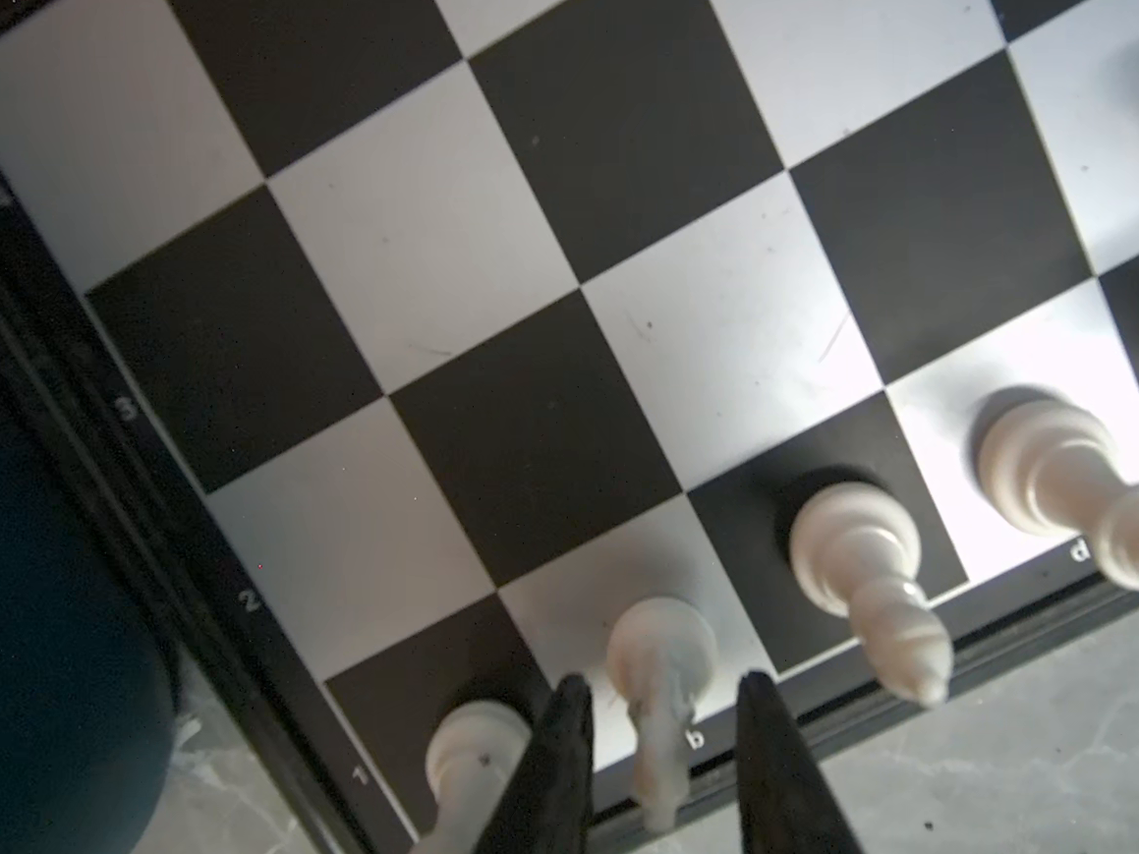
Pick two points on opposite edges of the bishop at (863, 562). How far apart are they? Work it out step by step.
Actual size: about 3.1 cm
Edge pixels: (809, 499), (952, 665)
Size in the image = sqrt((952 - 809)^2 + (665 - 499)^2) = 219 px
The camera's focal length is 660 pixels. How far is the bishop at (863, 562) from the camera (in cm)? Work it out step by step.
Depth = focal length * actual size / size in the image = 660 * 3.1 / 219 = 9.3 cm
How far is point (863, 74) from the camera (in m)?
0.10
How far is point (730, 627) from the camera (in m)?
0.11
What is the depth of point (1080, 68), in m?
0.10
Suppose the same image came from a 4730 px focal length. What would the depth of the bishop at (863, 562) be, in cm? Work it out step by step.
Depth = focal length * actual size / size in the image = 4730 * 3.1 / 219 = 67.0 cm
